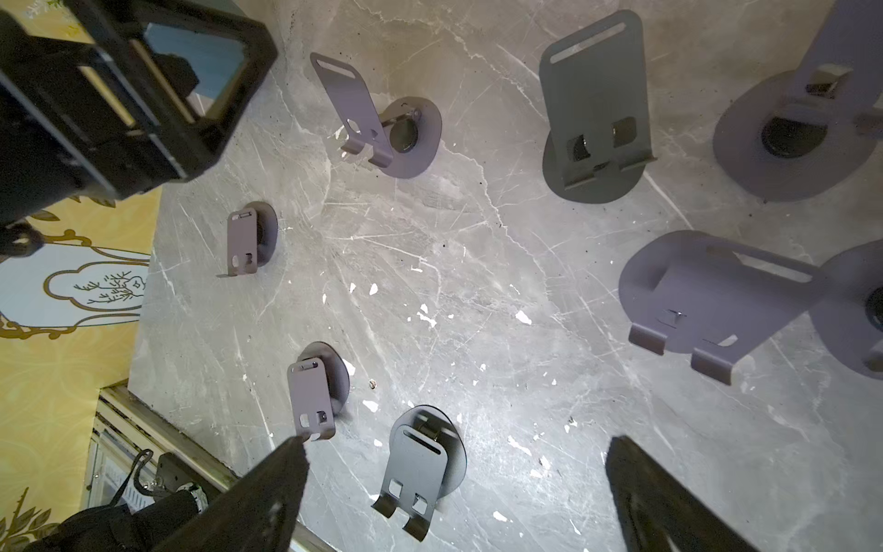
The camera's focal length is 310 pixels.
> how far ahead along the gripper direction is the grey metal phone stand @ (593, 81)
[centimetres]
16.1
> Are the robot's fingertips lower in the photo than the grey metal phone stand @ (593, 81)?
yes
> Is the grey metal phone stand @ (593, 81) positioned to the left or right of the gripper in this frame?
right
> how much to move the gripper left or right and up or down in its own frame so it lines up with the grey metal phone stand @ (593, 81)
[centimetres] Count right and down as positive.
(8.6, -10.3)
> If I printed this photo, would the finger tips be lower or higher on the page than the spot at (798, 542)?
higher
